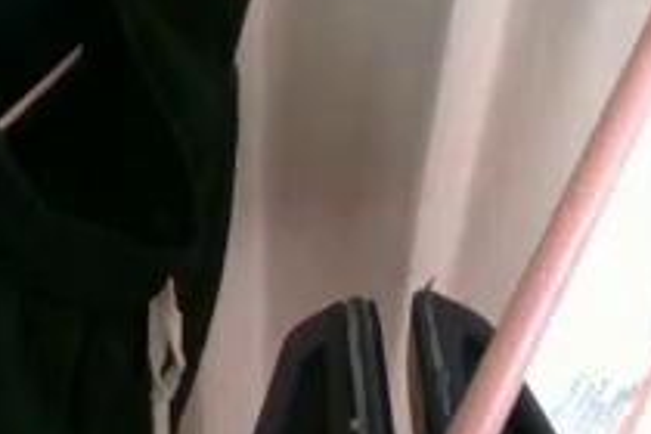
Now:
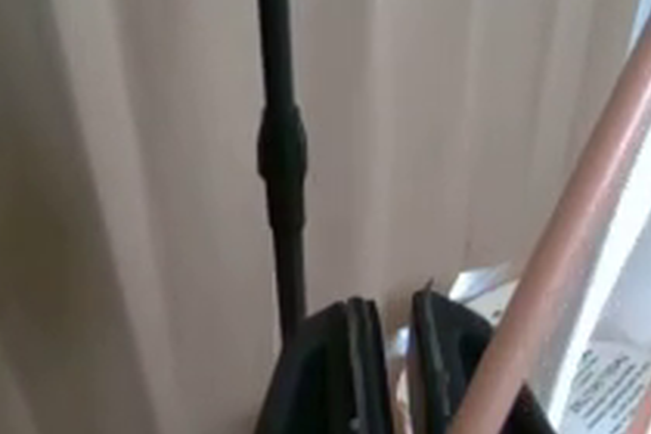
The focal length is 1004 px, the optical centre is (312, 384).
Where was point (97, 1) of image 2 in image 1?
[483, 81]
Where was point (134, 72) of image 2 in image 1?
[490, 157]
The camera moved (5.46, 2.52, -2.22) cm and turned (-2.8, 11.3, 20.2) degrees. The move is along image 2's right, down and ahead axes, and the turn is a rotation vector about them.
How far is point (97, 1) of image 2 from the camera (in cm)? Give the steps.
Same point in image 1: (483, 81)
Lens distortion: small
With the camera's turn undone = (483, 81) rotated by (2.8, -11.3, -20.2) degrees = (164, 22)
Disparity in x = 164 − 97 = 67 px
Pixels from centre = 164 − 312 = -148 px
Depth = (focal length × move right − pixels from centre × move ahead) ÷ disparity = (1004 × 5.46 − (-148) × (-2.22)) ÷ 67 = (5481.84 − 328.56) ÷ 67 = 5153.28 ÷ 67 = 76.9 cm
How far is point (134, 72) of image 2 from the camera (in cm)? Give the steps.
Same point in image 1: (490, 157)
Lens distortion: small
With the camera's turn undone = (490, 157) rotated by (2.8, -11.3, -20.2) degrees = (197, 94)
Disparity in x = 197 − 134 = 63 px
Pixels from centre = 197 − 312 = -115 px
Depth = (focal length × move right − pixels from centre × move ahead) ÷ disparity = (1004 × 5.46 − (-115) × (-2.22)) ÷ 63 = (5481.84 − 255.3) ÷ 63 = 5226.54 ÷ 63 = 83.0 cm
